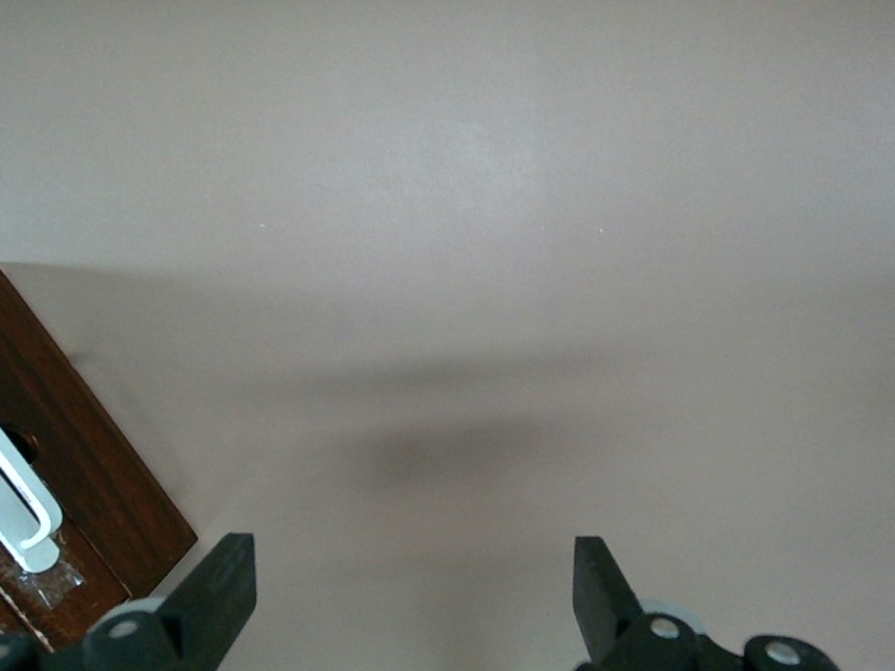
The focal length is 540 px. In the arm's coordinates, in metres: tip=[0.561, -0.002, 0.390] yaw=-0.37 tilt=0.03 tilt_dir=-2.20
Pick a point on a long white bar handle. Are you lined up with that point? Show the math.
Long white bar handle: at (30, 509)
Going straight down, the gripper lands at: (439, 321)
Error right in the image ≈ -0.310 m
Error up in the image ≈ -0.117 m
Image right, in the arm's axes = (cos(yaw), sin(yaw)) = (cos(-0.37), sin(-0.37)) = (0.932, -0.362)
Image up, in the arm's axes = (-sin(yaw), cos(yaw)) = (0.362, 0.932)
Move = error right · image right + error up · image up = -0.310 · (0.932, -0.362) + (-0.117) · (0.362, 0.932) = (-0.331, 0.003) m
Target = tip + move = (0.561, -0.002) + (-0.331, 0.003) = (0.230, 0.001) m
Length of the move = √((-0.331)² + 0.003²) = 0.331 m
Lined up (within 0.02 m)? 0.331 ≥ 0.02, so no
